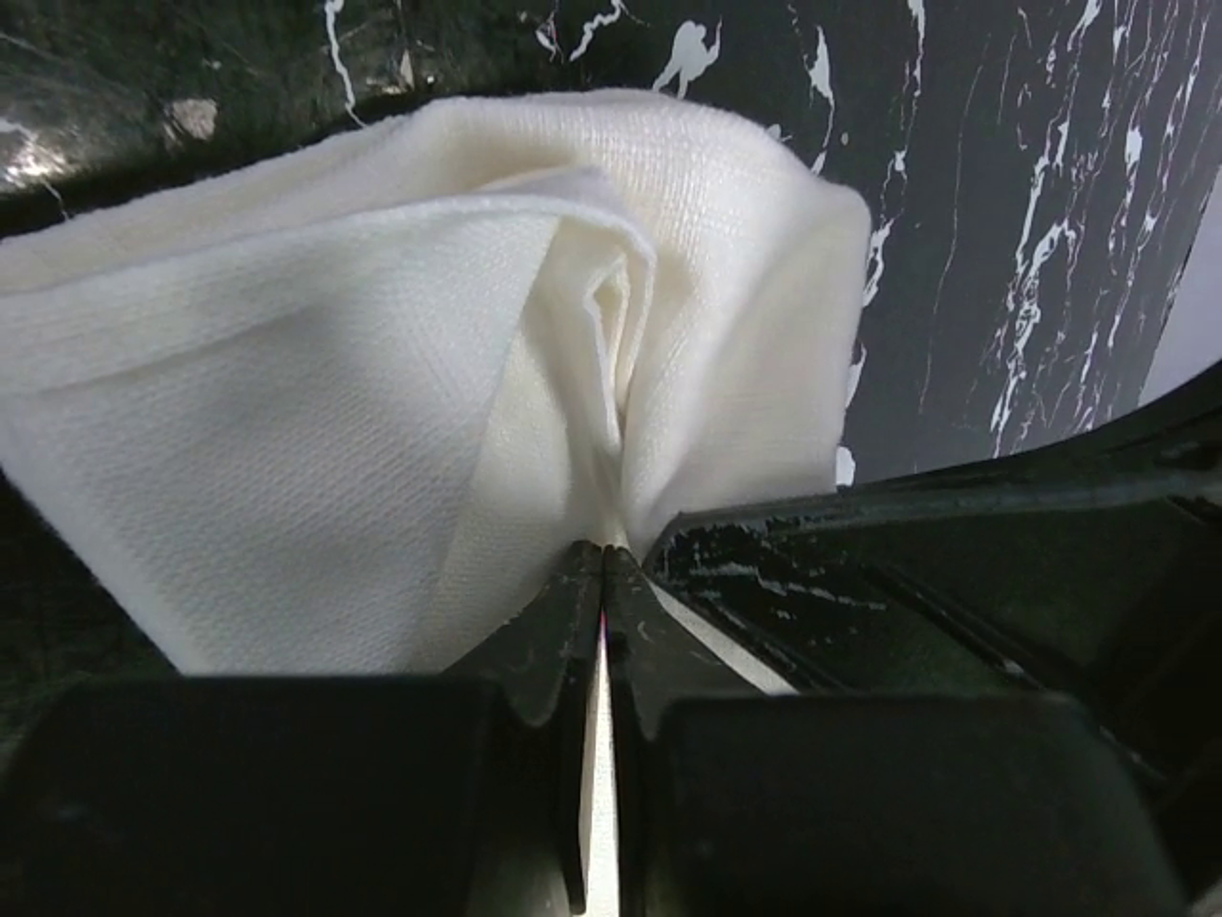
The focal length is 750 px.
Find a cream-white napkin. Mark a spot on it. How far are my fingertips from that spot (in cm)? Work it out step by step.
Where the fingertips would meet: at (604, 562), depth ≈ 14.9 cm
Cream-white napkin: at (325, 390), depth ≈ 9.6 cm
Forward = object depth - fingertip depth = 9.6 - 14.9 = -5.3 cm
Right of the fingertips ≈ -3.5 cm
Down from the fingertips ≈ -2.9 cm
Straight-line distance = √(forward² + right² + down²) = √((-5.3)² + (-3.5)² + (-2.9)²) = 7.0 cm
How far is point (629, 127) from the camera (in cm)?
10.8
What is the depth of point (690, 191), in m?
0.115
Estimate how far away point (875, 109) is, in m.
0.174
